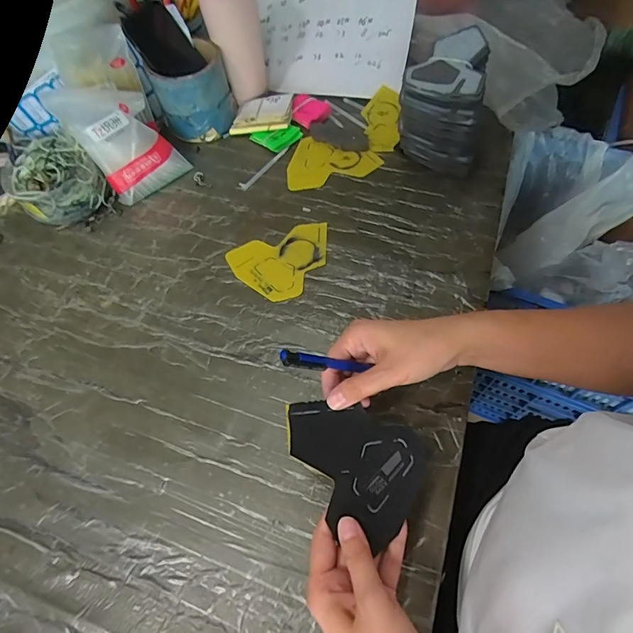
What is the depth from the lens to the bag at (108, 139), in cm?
56.0
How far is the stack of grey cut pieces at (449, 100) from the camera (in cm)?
54.3
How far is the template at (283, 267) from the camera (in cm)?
51.9
